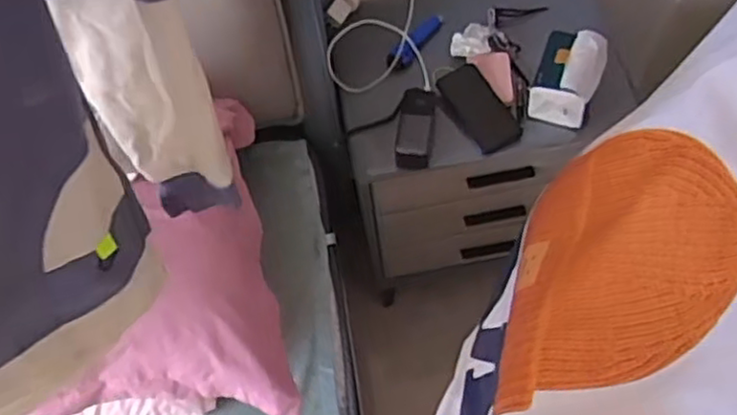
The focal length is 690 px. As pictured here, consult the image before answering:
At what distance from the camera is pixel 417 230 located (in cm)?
134.6

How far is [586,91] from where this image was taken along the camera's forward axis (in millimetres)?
1079

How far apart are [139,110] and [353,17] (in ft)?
2.65

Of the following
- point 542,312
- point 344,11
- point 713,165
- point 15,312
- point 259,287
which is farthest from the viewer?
point 344,11

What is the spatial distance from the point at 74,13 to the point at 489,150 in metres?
0.75

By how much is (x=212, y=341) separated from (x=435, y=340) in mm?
871

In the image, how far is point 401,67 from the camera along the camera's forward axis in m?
1.25

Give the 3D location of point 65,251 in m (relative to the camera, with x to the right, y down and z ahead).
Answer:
(-0.241, 0.035, 0.547)

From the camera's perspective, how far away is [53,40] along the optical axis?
0.47m

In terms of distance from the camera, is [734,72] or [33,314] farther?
[33,314]

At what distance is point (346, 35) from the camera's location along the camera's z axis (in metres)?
1.16

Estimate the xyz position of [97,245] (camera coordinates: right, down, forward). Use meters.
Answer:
(-0.221, 0.031, 0.562)

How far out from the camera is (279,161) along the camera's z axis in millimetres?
1231

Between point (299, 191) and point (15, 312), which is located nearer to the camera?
point (15, 312)

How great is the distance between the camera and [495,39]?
4.097 feet

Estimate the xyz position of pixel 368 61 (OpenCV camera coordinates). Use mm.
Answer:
(1, -257, 1213)

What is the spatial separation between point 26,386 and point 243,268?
375 mm

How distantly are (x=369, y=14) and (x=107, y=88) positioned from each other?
85.1cm

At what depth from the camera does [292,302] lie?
1.08 meters

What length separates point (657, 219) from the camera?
261 mm

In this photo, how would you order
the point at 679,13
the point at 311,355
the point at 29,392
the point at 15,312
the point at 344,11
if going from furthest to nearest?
the point at 679,13
the point at 344,11
the point at 311,355
the point at 29,392
the point at 15,312

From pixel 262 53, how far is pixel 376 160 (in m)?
0.26

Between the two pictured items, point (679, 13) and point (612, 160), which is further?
point (679, 13)
